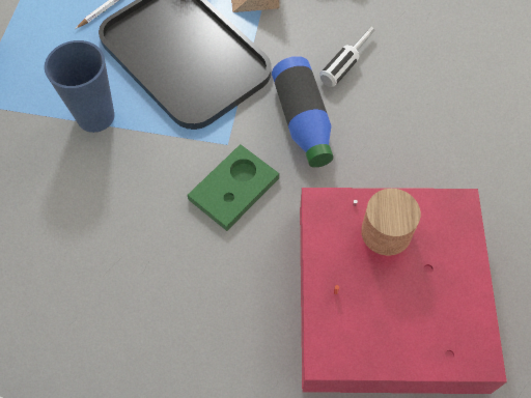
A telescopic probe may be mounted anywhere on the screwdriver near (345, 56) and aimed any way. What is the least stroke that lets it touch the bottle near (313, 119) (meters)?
0.012
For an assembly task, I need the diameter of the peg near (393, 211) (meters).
0.053
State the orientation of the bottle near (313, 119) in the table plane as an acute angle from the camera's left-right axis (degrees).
76
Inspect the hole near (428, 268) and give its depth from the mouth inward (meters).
0.004
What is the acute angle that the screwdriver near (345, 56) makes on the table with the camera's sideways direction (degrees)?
53
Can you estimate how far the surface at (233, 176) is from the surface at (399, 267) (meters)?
0.228
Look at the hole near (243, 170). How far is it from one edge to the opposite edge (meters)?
0.031
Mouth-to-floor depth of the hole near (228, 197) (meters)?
0.006
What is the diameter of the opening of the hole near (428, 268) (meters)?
0.010
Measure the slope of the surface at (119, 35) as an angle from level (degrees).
0
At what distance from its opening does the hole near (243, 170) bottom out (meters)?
0.011
